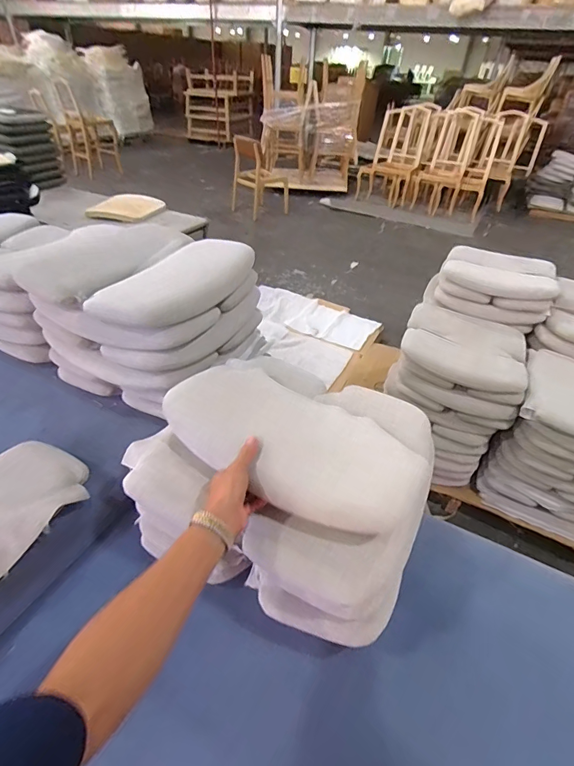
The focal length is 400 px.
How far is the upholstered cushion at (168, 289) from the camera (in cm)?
93.7
